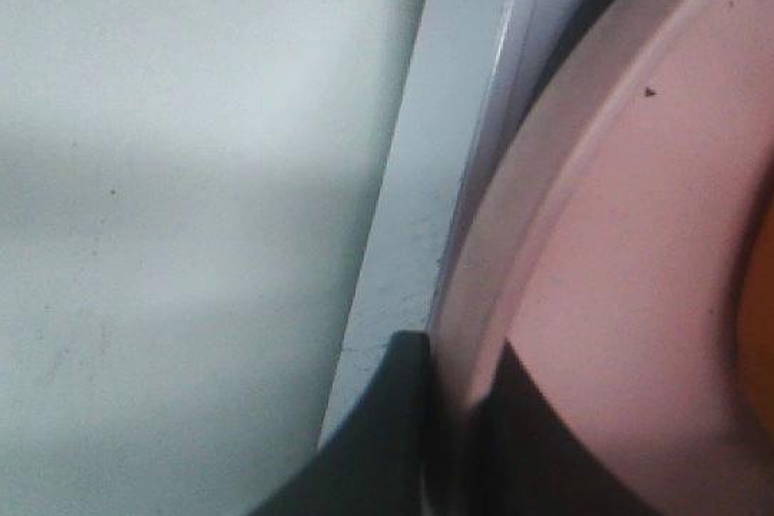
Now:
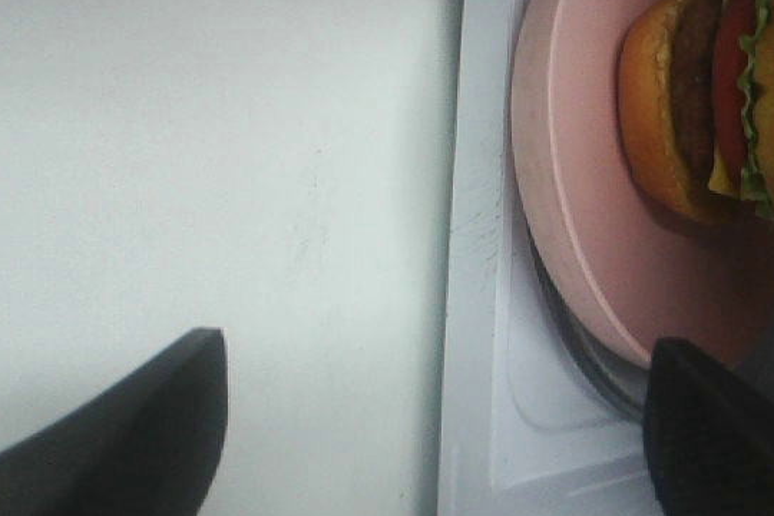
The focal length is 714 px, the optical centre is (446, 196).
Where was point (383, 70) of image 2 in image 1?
[259, 59]
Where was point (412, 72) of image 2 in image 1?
[317, 63]
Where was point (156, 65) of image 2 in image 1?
out of view
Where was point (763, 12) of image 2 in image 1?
out of view
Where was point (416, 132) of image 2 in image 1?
[310, 168]
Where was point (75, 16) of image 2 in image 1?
out of view
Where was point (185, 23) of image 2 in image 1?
out of view
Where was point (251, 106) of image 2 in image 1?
out of view
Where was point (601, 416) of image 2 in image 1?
out of view
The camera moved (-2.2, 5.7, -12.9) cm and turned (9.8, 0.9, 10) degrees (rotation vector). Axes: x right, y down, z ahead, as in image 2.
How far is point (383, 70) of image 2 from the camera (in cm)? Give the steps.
Same point in image 1: (259, 59)
Lens distortion: small
Without the rotation = (259, 59) rotated by (-9.8, -0.9, -10) degrees = (239, 217)
Shift in y = 217 - 70 = 147 px
Pixels from centre = 217 - 196 = 21 px
Depth = (focal length × move down - pixels from centre × move ahead) / shift = (714 × 5.7 - 21 × (-12.9)) / 147 = (4069.8 - (-270.9)) / 147 = 4340.7 / 147 = 29.5 cm
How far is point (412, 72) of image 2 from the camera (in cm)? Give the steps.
Same point in image 1: (317, 63)
Lens distortion: small
Without the rotation = (317, 63) rotated by (-9.8, -0.9, -10) degrees = (297, 211)
Shift in y = 211 - 72 = 139 px
Pixels from centre = 211 - 196 = 15 px
Depth = (focal length × move down - pixels from centre × move ahead) / shift = (714 × 5.7 - 15 × (-12.9)) / 139 = (4069.8 - (-193.5)) / 139 = 4263.3 / 139 = 30.7 cm
